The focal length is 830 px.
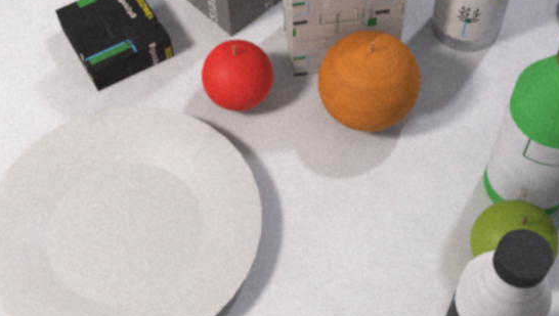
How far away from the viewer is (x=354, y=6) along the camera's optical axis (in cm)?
67.4

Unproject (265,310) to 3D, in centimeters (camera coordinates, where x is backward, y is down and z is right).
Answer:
(-62.5, 11.5, -1.0)

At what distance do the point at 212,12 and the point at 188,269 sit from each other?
254 mm

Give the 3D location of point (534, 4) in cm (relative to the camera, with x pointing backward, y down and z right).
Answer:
(-77.7, -14.2, 23.6)

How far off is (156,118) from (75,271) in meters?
0.146

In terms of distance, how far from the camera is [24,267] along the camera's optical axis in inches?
25.07

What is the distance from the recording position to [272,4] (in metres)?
0.783

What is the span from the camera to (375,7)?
2.227ft

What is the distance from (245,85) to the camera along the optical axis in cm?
68.1

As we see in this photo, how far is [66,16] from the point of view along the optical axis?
0.750 meters

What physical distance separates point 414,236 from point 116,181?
0.809 feet

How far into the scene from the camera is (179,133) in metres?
0.694

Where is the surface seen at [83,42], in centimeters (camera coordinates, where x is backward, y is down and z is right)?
(-73.3, -10.3, -17.4)

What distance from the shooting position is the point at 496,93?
0.725 m

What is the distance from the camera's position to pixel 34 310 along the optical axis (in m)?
0.613
